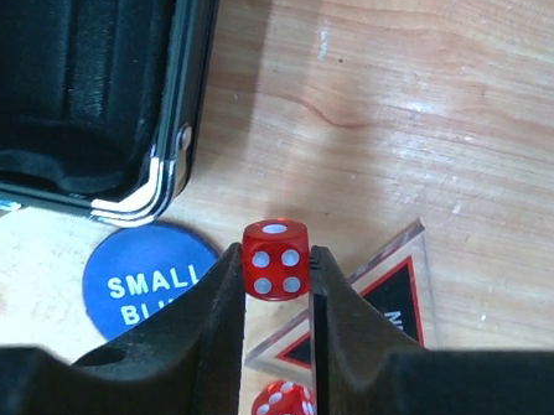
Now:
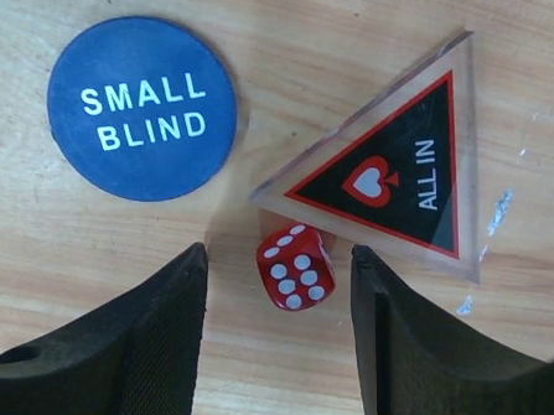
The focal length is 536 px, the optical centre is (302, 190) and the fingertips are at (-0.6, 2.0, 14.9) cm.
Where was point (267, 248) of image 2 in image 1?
[260, 405]
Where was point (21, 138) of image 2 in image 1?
[64, 312]
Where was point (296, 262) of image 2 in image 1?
out of view
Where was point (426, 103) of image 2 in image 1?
[391, 283]
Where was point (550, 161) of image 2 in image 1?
[510, 324]
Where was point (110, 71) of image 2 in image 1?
[130, 264]
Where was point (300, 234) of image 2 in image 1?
[288, 393]
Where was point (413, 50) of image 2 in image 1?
[377, 239]
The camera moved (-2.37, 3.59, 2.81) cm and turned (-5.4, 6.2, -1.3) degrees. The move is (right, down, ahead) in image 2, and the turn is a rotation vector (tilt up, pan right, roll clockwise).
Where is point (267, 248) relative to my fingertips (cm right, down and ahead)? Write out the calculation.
Match in image 1: (260, 405)
Lens distortion: small
Corrected for the turn = (260, 405) rotated by (5.4, -6.2, 1.3) degrees = (199, 349)
Shift in y = 349 − 248 = 101 px
Pixels from centre = 349 − 190 = 159 px
Depth = (focal length × move down − pixels from centre × move ahead) ÷ shift = (536 × 3.59 − 159 × 2.81) ÷ 101 = (1924.24 − 446.79) ÷ 101 = 1477.45 ÷ 101 = 14.6 cm
Right of the camera = (x − centre x) × depth ÷ focal length = (267 − 302) × 14.6 ÷ 536 = -1.0 cm
Down from the camera = (y − centre y) × depth ÷ focal length = (248 − 190) × 14.6 ÷ 536 = 1.6 cm
Offset = (right, down, depth) − fingertips = (-1.0, 1.6, 14.6) − (-0.6, 2.0, 14.9) = (-0.4, -0.4, -0.3) cm
Between the fingers? yes
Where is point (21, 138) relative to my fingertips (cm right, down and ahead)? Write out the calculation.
Match in image 1: (64, 312)
Lens distortion: small
Corrected for the turn = (64, 312) rotated by (5.4, -6.2, 1.3) degrees = (-7, 259)
Shift in y = 259 − 138 = 121 px
Pixels from centre = 259 − 190 = 69 px
Depth = (focal length × move down − pixels from centre × move ahead) ÷ shift = (536 × 3.59 − 69 × 2.81) ÷ 121 = (1924.24 − 193.89) ÷ 121 = 1730.35 ÷ 121 = 14.3 cm
Right of the camera = (x − centre x) × depth ÷ focal length = (21 − 302) × 14.3 ÷ 536 = -7.5 cm
Down from the camera = (y − centre y) × depth ÷ focal length = (138 − 190) × 14.3 ÷ 536 = -1.4 cm
Offset = (right, down, depth) − fingertips = (-7.5, -1.4, 14.3) − (-0.6, 2.0, 14.9) = (-6.9, -3.4, -0.6) cm
Between the fingers? no
